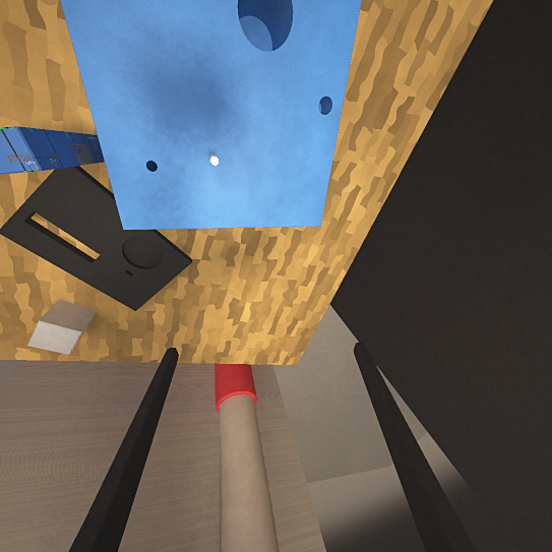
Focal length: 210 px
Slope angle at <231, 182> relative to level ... 0 deg
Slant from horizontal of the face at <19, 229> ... 0 deg
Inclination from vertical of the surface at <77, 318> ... 0 deg
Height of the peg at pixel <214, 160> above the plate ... 5 cm
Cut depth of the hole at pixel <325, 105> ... 2 cm
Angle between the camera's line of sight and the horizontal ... 55 deg
